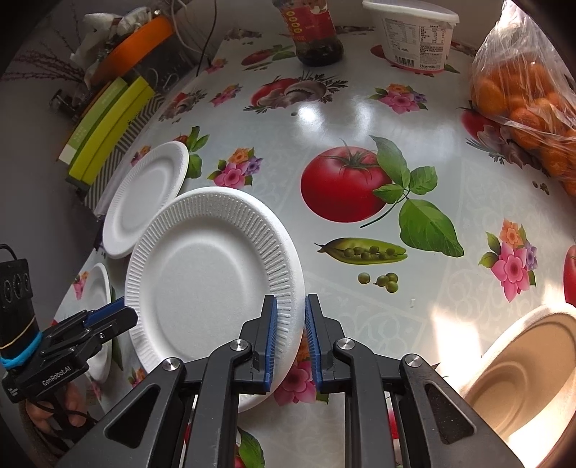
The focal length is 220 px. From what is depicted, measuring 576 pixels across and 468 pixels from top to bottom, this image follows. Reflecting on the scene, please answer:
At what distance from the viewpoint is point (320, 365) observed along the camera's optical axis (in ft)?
0.233

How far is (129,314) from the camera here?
14.4cm

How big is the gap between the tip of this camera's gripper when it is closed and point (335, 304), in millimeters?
29

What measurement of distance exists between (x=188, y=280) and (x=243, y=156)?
12.7cm

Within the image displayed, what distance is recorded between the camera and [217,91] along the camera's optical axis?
0.946 feet

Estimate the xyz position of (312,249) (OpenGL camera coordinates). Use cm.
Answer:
(1.6, -0.3, -14.8)

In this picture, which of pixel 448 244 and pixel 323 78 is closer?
pixel 448 244

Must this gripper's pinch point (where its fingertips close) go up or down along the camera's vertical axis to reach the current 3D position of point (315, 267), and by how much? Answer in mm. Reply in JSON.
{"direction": "up", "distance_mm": 21}

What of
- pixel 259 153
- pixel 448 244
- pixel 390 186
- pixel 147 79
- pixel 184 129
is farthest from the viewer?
pixel 147 79

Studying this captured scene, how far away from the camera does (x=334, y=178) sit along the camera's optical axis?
0.160 metres

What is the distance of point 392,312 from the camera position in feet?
0.387

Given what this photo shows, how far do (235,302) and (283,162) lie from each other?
0.396ft

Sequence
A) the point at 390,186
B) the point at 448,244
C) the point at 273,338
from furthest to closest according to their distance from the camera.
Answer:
the point at 390,186 → the point at 448,244 → the point at 273,338

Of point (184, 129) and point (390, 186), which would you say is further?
point (184, 129)

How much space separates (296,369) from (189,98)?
453 mm

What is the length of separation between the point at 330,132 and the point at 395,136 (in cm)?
5.7

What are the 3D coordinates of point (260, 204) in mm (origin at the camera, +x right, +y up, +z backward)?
(-18, 27, -149)

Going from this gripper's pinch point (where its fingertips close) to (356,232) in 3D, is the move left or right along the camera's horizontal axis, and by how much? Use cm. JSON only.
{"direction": "right", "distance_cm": 4.5}

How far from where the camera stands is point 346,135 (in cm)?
16.9

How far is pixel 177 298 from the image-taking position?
0.546ft

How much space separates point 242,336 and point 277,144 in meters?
0.169

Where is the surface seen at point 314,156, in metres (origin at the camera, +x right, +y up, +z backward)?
(0.022, 0.074, -0.173)

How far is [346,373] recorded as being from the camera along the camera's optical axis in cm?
6.7

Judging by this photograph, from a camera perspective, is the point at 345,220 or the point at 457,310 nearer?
the point at 457,310

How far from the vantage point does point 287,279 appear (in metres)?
0.127

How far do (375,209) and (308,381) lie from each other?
4.80 inches

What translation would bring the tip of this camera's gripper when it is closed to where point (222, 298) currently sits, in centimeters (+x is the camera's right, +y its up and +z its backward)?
(-4.8, -0.2, -2.2)
